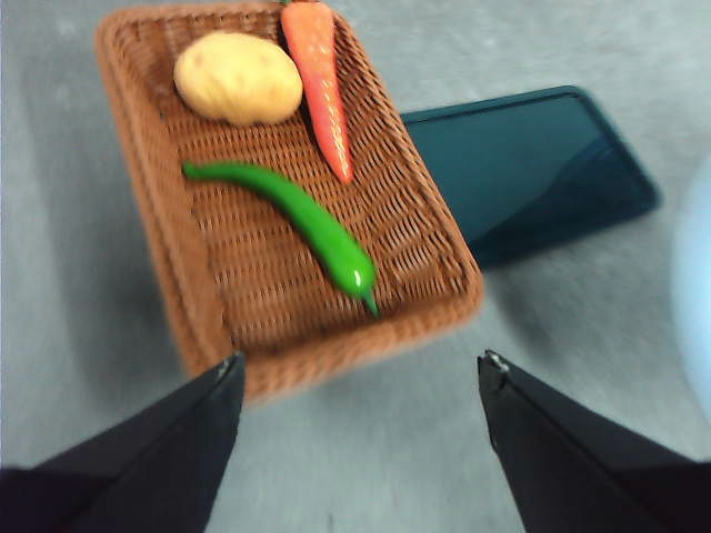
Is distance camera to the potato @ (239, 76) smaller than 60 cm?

yes

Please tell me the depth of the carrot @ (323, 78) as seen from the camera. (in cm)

approx. 39 cm

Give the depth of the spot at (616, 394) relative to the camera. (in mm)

approx. 398 mm

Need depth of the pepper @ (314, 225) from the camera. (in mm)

approx. 349 mm

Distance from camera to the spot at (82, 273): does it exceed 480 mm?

no

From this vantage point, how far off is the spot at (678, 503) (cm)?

approx. 6 cm

